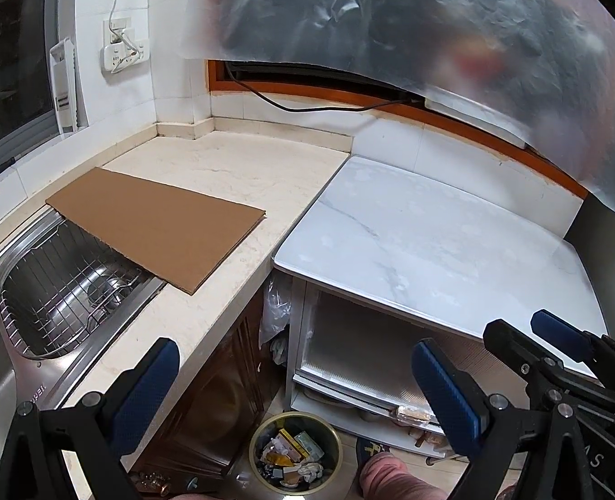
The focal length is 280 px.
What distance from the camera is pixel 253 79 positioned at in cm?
59.8

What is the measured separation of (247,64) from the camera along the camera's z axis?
0.56 meters

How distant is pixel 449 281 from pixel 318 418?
0.53m

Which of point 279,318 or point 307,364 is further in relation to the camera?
point 307,364

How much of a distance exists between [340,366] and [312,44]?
0.63 meters

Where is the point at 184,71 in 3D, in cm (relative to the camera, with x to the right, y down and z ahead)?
(-30.4, -45.8, 55.4)

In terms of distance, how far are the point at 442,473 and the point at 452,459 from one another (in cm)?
7.1

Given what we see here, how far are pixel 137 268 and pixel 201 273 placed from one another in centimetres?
10.2

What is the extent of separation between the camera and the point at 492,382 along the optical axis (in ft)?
1.19

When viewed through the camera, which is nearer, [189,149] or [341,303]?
[341,303]

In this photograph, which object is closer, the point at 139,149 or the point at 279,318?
the point at 279,318

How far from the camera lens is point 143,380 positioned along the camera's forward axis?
0.07 metres

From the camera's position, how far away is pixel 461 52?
0.36 meters

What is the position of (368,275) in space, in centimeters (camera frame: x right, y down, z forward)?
(7.4, 3.1, 33.6)

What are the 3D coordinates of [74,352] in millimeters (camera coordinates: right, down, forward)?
(-248, 107, 206)

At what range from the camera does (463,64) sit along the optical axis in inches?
14.53

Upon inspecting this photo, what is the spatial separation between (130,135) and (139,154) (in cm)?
10.1

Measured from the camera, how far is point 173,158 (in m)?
0.56

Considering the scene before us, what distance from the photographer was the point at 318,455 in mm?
662

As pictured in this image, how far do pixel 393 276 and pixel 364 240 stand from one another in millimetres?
71

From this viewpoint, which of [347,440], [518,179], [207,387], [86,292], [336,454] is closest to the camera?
[207,387]

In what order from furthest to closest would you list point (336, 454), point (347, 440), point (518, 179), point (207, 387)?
point (347, 440), point (336, 454), point (518, 179), point (207, 387)

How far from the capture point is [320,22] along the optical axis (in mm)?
403
